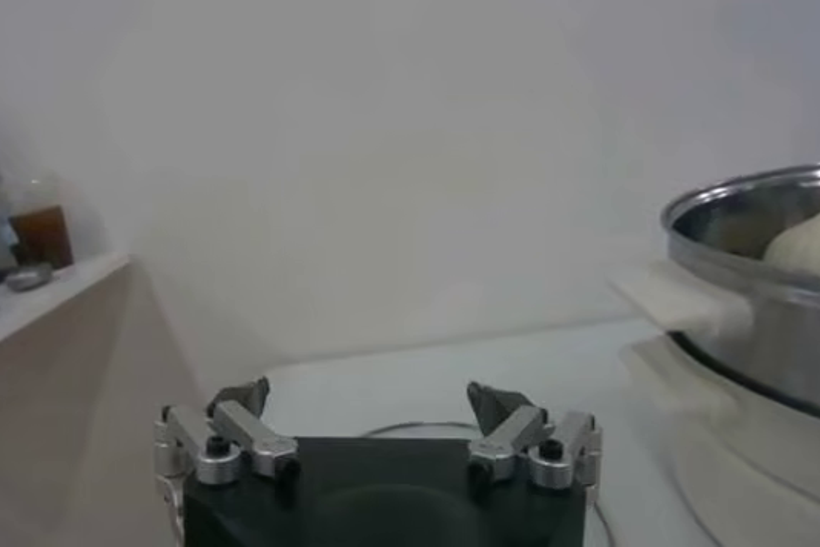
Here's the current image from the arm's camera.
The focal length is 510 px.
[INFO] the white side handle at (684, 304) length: 3 in
